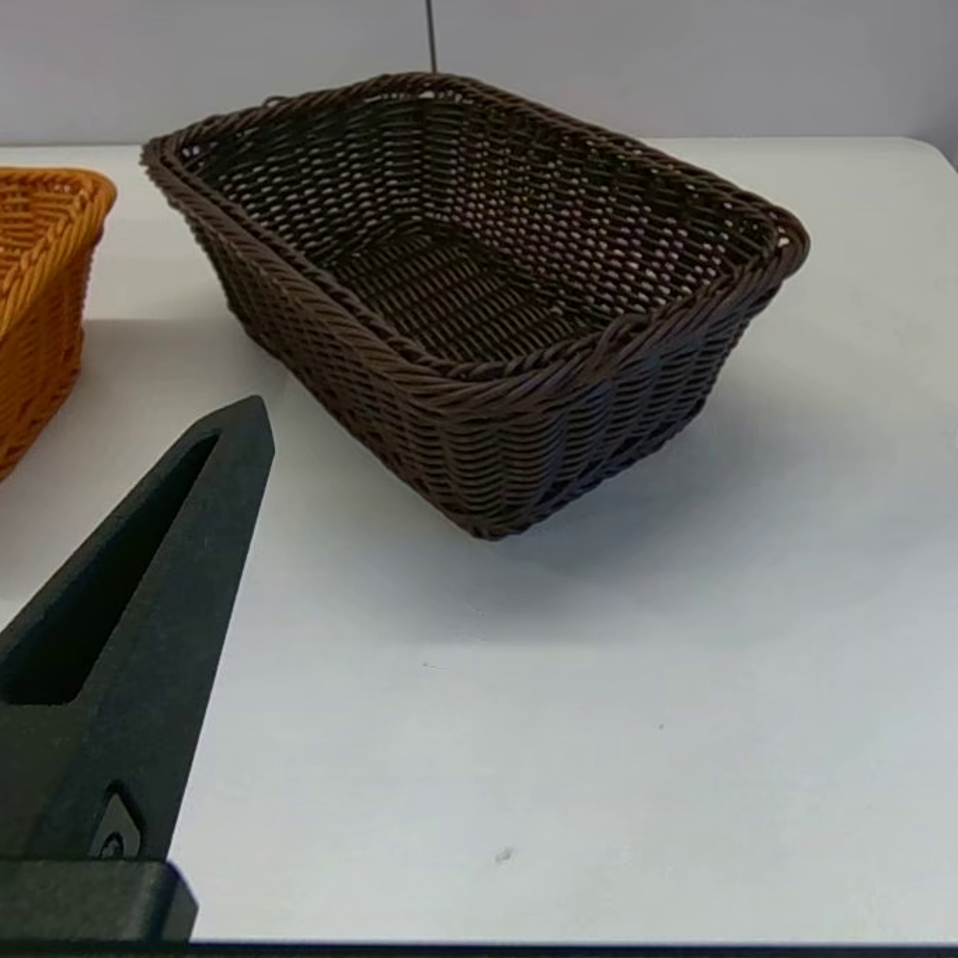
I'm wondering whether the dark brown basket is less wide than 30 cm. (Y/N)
Y.
